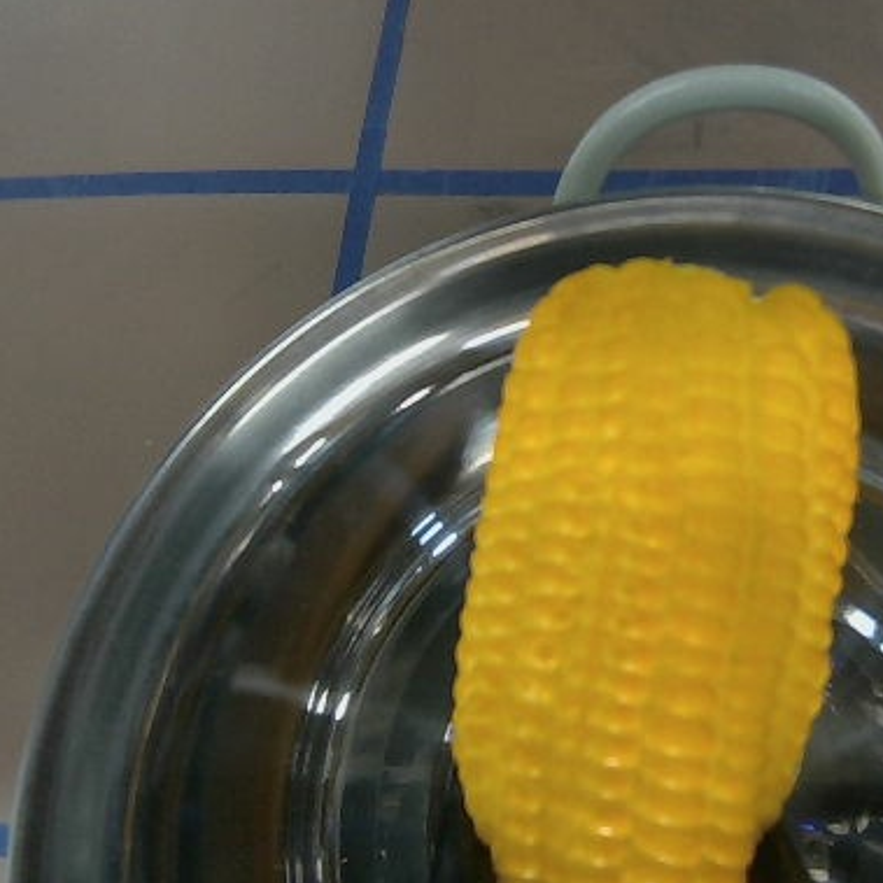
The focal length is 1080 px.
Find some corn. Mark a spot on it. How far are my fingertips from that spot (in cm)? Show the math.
Where the fingertips would meet: pixel (604, 863), depth ≈ 16.0 cm
Corn: pixel (672, 495), depth ≈ 13.4 cm
Forward = object depth − fingertip depth = 13.4 − 16.0 = -2.6 cm
Right of the fingertips ≈ 0.6 cm
Down from the fingertips ≈ -5.5 cm
Total distance = √(forward² + right² + down²) = √((-2.6)² + 0.6² + (-5.5)²) = 6.1 cm
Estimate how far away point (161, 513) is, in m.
0.224
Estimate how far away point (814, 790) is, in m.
0.264
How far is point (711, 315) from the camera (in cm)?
14.4
